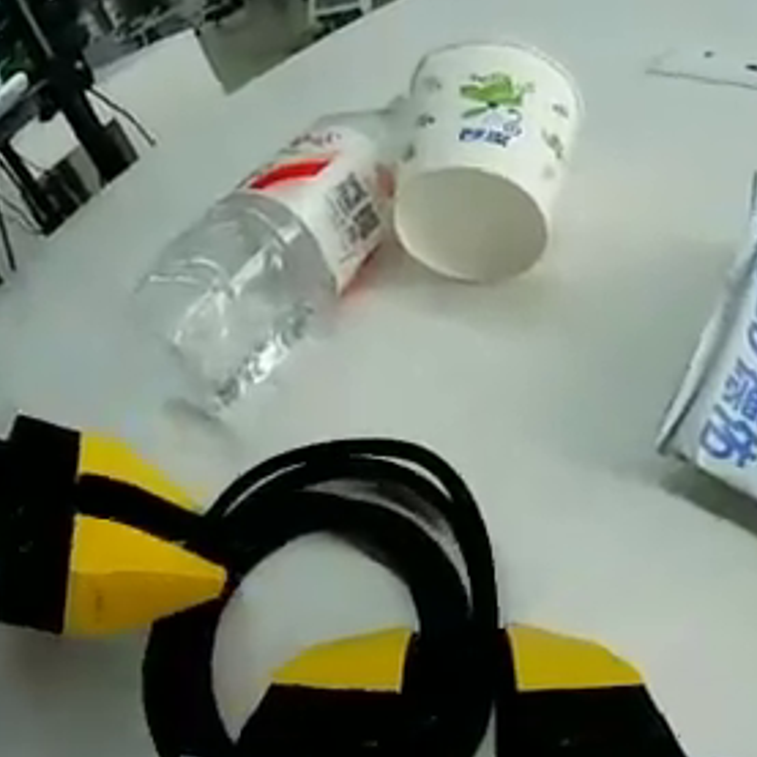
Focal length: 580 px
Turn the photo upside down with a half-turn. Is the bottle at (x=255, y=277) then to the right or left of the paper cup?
right

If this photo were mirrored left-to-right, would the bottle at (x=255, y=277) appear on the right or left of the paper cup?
right

